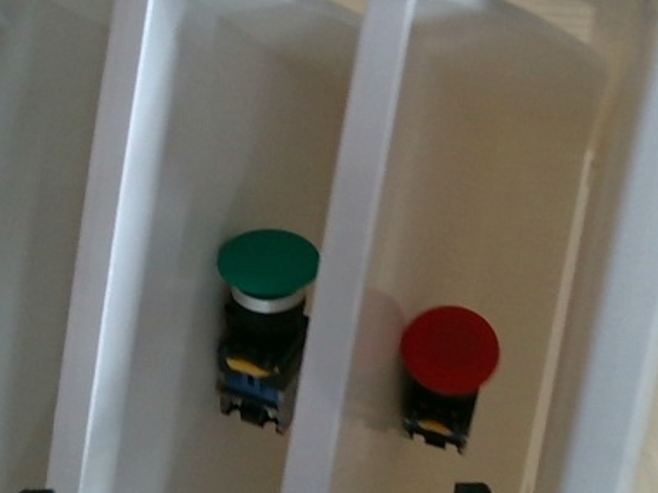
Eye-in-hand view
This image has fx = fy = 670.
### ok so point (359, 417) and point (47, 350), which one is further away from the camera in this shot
Point (47, 350).

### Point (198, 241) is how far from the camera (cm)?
It's about 22.9 cm away.

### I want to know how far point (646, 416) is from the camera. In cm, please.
Roughly 13.8 cm from the viewpoint.

